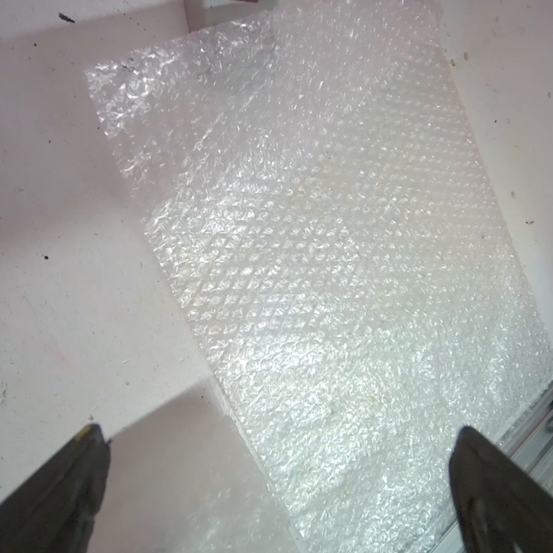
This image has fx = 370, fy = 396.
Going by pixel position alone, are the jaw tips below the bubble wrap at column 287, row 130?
Yes.
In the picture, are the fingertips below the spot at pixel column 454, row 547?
No.
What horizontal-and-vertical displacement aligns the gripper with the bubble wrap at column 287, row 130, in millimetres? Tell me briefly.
Approximately 12mm right and 34mm up.
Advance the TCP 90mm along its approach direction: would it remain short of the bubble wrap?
Yes
